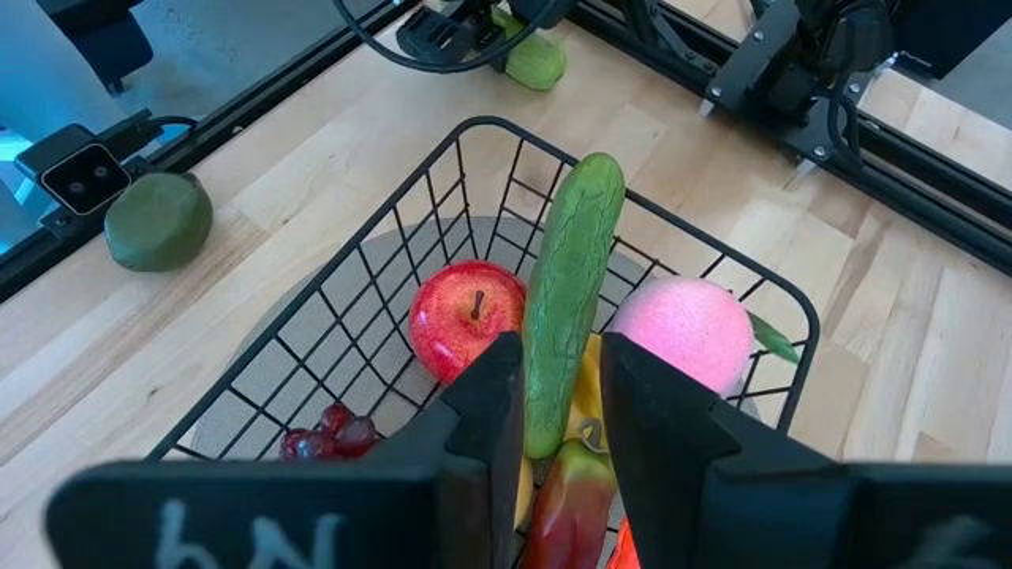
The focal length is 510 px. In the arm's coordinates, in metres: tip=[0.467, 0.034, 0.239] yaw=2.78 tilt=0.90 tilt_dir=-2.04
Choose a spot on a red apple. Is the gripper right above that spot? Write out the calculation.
Red apple: pixel (470, 318)
Where the gripper would land: (465, 507)
Gap right in the picture ≈ -0.006 m
Gap up in the picture ≈ 0.093 m
Picture right, in the arm's axes = (cos(yaw), sin(yaw)) = (cos(2.78), sin(2.78)) = (-0.935, 0.354)
Picture up, in the arm's axes = (-sin(yaw), cos(yaw)) = (-0.354, -0.935)
Move = gap right × picture right + gap up × picture up = -0.006 × (-0.935, 0.354) + 0.093 × (-0.354, -0.935) = (-0.027, -0.089) m
New position = tip + move = (0.467, 0.034) + (-0.027, -0.089) = (0.440, -0.055) m
Length of the move = √((-0.027)² + (-0.089)²) = 0.093 m
Lined up (within 0.02 m)? 0.093 ≥ 0.02, so no
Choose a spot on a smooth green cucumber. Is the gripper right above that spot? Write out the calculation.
Smooth green cucumber: pixel (570, 285)
Where the gripper would land: (465, 507)
Gap right in the picture ≈ 0.041 m
Gap up in the picture ≈ 0.095 m
Picture right, in the arm's axes = (cos(yaw), sin(yaw)) = (cos(2.78), sin(2.78)) = (-0.935, 0.354)
Picture up, in the arm's axes = (-sin(yaw), cos(yaw)) = (-0.354, -0.935)
Move = gap right × picture right + gap up × picture up = 0.041 × (-0.935, 0.354) + 0.095 × (-0.354, -0.935) = (-0.072, -0.074) m
New position = tip + move = (0.467, 0.034) + (-0.072, -0.074) = (0.395, -0.040) m
Length of the move = √((-0.072)² + (-0.074)²) = 0.103 m
Lined up (within 0.02 m)? 0.103 ≥ 0.02, so no
